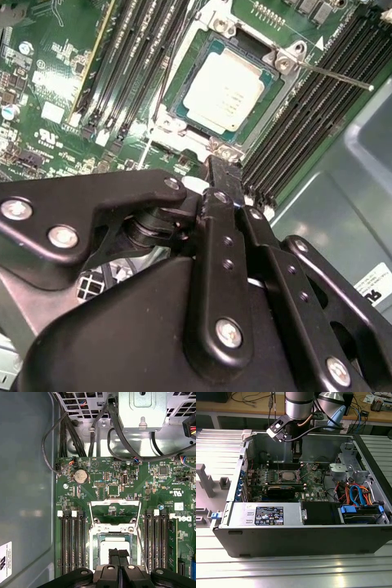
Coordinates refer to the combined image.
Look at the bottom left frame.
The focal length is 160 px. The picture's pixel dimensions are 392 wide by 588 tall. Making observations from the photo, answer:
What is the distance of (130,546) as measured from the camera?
0.231 metres

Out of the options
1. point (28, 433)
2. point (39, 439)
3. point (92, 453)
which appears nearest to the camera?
point (28, 433)

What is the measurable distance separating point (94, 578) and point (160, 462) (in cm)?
19.2

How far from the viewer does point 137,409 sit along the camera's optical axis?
16.0 cm

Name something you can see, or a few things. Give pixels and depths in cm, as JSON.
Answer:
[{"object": "green motherboard", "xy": [172, 482], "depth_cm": 23.2}, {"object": "cpu cover", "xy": [114, 510], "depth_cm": 23.9}]

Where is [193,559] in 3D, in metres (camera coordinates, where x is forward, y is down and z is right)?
(0.224, 0.101, 0.139)

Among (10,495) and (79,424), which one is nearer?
(10,495)

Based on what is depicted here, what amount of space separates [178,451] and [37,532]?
0.713 feet

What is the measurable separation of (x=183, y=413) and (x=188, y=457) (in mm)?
66

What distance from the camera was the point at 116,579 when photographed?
3.54 inches

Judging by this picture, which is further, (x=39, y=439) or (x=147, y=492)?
(x=147, y=492)

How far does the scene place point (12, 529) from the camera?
14.9cm

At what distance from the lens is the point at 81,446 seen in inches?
10.16

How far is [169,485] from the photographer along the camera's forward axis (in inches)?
9.16

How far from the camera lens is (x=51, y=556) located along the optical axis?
236 mm

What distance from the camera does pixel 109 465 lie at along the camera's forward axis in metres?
0.243

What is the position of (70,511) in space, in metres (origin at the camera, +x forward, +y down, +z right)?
(0.235, 0.031, -0.039)

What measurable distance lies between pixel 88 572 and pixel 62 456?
0.654ft
